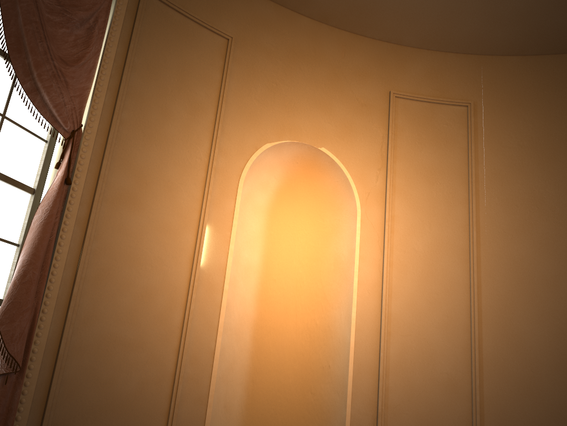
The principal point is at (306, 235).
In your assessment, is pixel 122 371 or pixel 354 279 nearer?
pixel 122 371

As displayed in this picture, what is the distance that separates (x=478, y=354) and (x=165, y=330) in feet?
7.08

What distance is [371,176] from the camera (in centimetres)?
380

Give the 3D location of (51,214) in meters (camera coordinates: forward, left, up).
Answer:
(2.47, 1.28, 0.10)

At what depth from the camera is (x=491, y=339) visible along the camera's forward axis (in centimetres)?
352

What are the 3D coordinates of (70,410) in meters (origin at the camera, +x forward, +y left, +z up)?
(2.47, 1.19, -0.88)

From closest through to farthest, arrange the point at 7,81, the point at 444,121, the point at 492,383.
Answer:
the point at 7,81 < the point at 492,383 < the point at 444,121

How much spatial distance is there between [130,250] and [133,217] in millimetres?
199

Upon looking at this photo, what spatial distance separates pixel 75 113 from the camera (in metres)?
2.73

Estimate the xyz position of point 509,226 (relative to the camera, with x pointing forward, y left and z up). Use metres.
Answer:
(3.76, -1.56, 0.07)

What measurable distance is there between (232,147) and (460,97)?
202 centimetres

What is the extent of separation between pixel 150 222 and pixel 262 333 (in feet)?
4.08

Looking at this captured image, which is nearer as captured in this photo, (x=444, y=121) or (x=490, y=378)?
(x=490, y=378)

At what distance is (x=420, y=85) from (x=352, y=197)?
3.96ft

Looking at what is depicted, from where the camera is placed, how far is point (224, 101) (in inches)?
134

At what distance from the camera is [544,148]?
154 inches

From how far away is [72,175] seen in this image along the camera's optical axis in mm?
2665

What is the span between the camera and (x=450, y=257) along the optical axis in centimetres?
370

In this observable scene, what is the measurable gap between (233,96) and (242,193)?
27.3 inches

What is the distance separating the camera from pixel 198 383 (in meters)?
2.92

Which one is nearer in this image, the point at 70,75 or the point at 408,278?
the point at 70,75

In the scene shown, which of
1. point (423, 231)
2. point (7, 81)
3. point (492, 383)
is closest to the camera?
point (7, 81)

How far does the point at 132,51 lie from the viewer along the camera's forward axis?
3017mm
